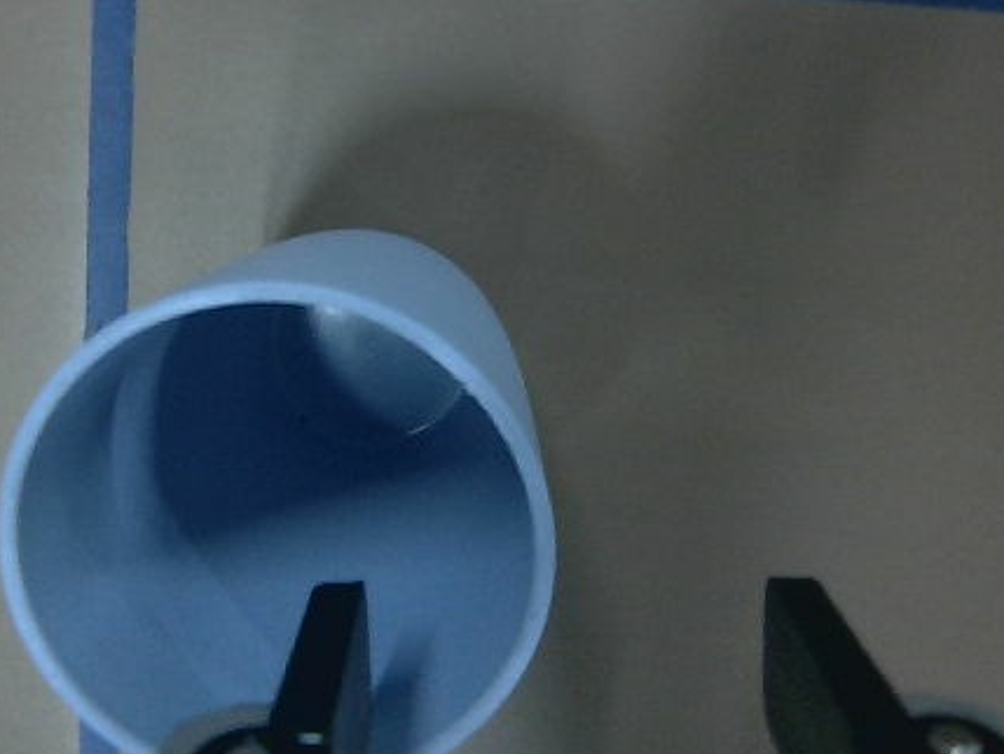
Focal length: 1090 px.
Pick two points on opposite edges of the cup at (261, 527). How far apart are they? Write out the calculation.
True size ~ 7.7 cm
Endpoints: (5, 592), (539, 458)
Apparent size = sqrt((539 - 5)**2 + (592 - 458)**2) = 551 px
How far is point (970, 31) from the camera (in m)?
0.24
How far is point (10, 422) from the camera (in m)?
0.26
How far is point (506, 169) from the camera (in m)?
0.25
